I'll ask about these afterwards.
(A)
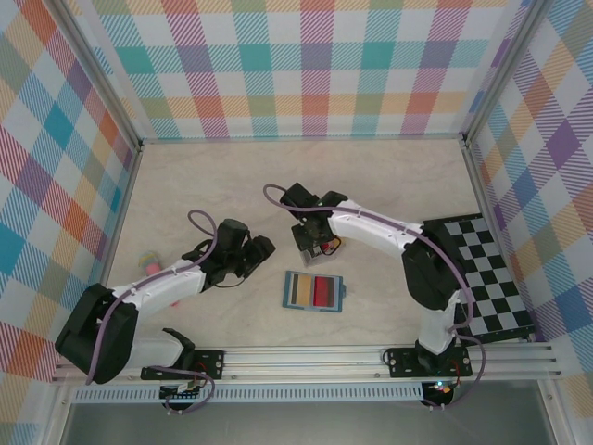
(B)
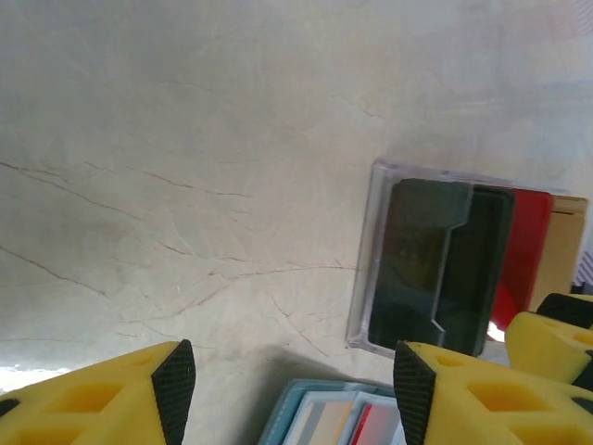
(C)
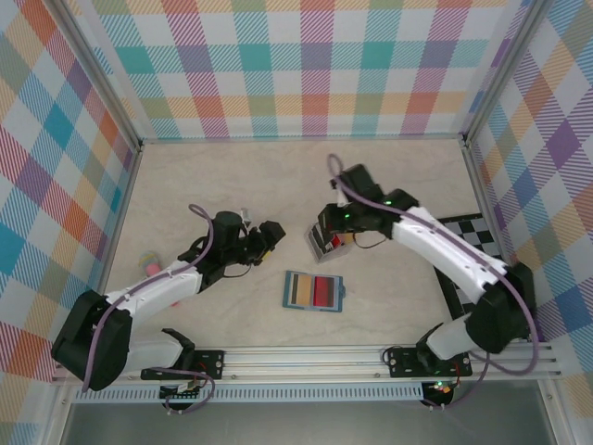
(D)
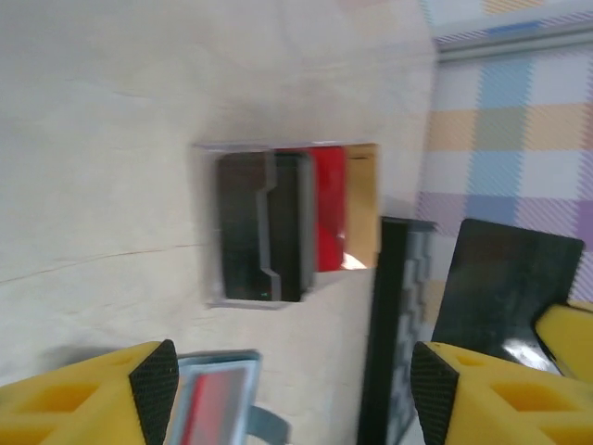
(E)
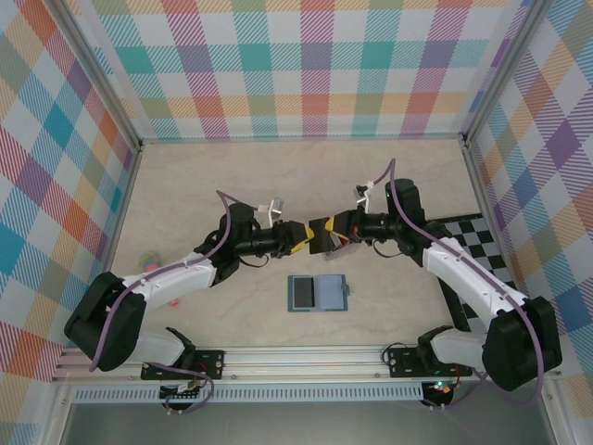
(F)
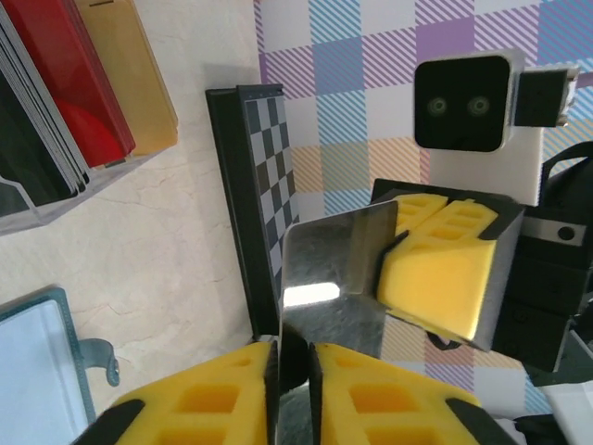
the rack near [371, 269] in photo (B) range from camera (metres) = 0.20
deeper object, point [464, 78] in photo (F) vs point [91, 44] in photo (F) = point [91, 44] in photo (F)
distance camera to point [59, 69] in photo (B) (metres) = 0.10
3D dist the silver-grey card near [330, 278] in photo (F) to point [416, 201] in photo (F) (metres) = 0.08
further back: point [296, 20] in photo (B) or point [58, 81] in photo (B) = point [296, 20] in photo (B)
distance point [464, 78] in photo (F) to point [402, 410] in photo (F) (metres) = 0.15
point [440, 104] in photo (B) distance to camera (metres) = 0.23
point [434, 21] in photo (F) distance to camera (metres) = 0.58
